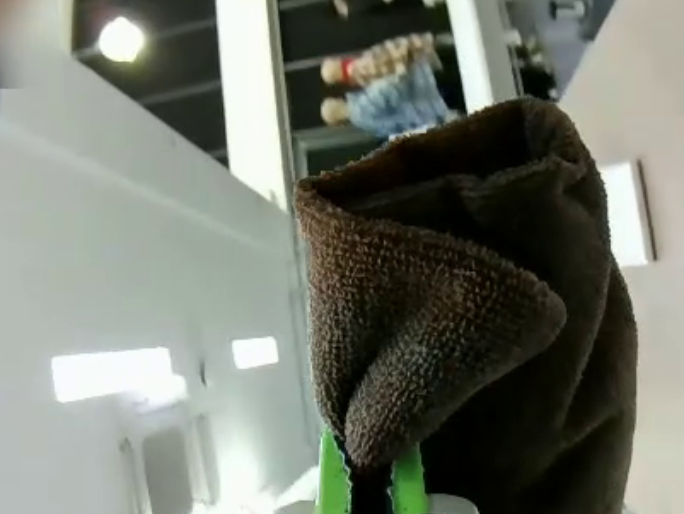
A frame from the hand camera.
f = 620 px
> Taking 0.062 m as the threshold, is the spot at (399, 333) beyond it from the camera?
Yes
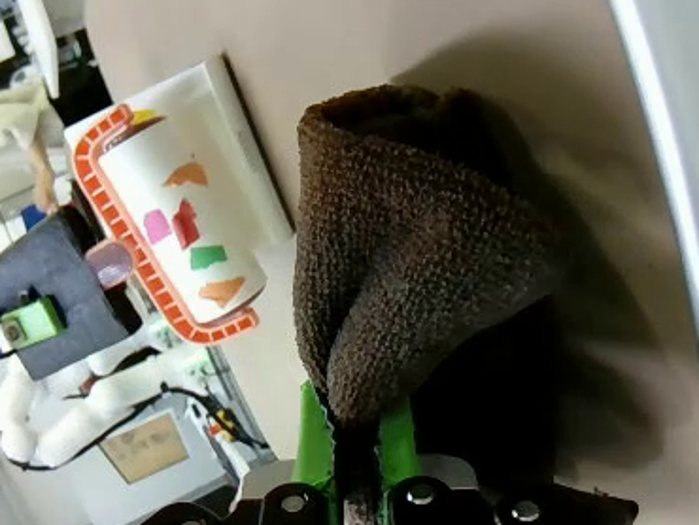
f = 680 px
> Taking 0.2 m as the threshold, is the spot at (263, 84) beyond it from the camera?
Yes
